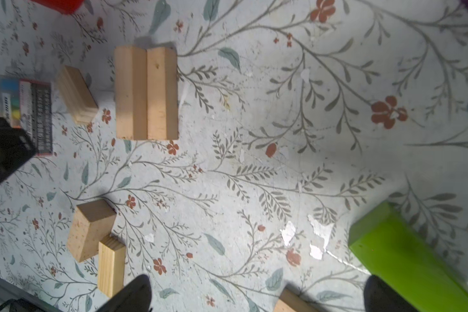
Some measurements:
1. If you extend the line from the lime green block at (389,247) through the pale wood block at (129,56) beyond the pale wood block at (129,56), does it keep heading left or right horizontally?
left
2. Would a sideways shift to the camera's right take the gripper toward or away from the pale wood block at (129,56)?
away from
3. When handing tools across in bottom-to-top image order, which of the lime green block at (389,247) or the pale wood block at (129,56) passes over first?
the lime green block
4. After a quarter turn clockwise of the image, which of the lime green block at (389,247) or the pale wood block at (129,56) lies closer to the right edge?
the pale wood block
